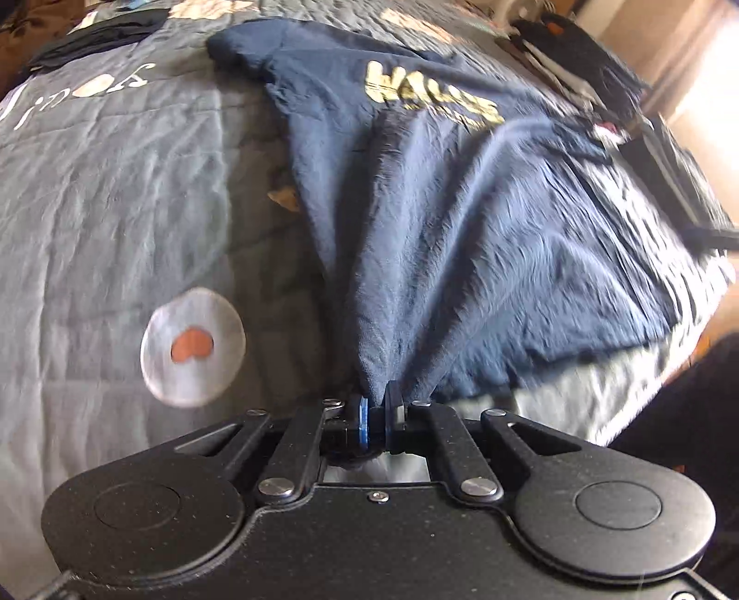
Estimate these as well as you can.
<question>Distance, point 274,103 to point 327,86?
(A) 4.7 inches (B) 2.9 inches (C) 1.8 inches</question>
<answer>B</answer>
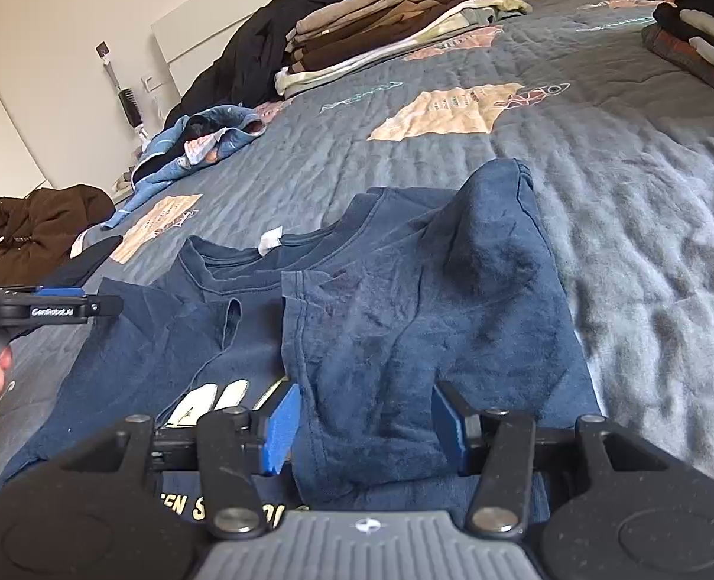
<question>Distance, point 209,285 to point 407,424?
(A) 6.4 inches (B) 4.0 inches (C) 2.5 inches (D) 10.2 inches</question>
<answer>D</answer>
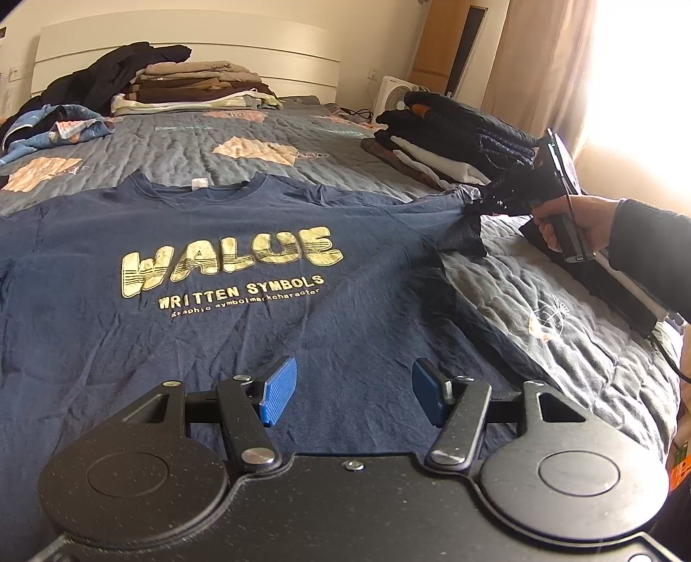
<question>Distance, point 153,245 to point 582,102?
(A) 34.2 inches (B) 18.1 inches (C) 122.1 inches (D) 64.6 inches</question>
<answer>D</answer>
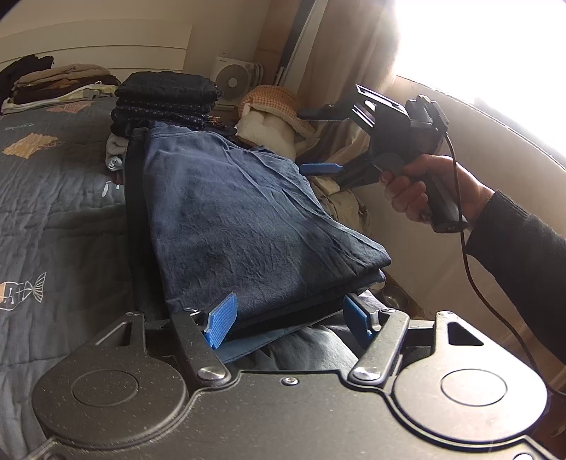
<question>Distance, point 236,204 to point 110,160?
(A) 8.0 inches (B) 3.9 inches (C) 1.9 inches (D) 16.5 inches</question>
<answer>D</answer>
